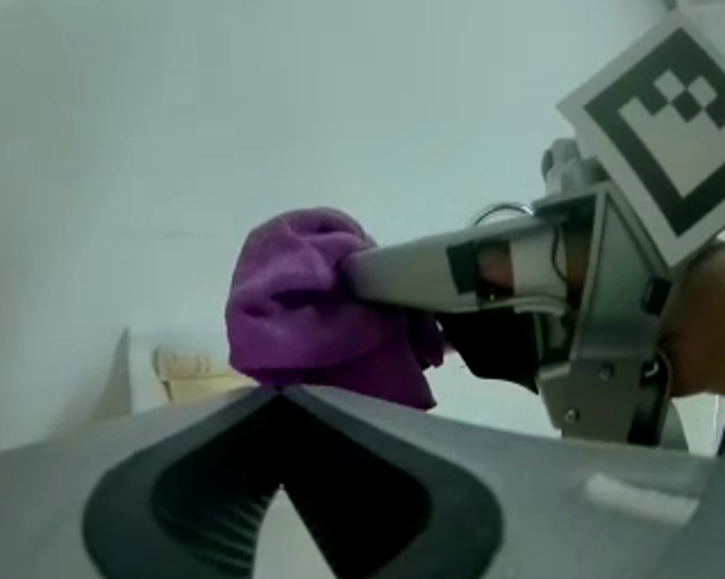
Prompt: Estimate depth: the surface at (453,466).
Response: 0.074 m

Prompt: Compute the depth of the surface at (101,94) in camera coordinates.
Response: 0.258 m

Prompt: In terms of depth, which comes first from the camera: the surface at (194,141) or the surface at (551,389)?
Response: the surface at (551,389)

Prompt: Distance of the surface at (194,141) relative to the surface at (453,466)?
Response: 0.401 m

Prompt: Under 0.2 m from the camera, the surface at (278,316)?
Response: yes

